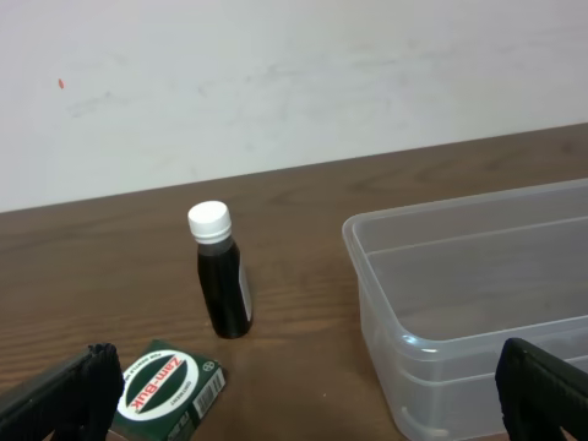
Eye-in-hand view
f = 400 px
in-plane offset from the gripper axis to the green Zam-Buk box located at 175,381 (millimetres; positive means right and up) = [-86, -152]
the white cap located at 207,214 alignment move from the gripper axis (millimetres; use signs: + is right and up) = [-68, -55]
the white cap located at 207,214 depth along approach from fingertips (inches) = 7.8
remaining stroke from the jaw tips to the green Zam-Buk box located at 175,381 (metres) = 0.130
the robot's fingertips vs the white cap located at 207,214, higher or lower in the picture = lower
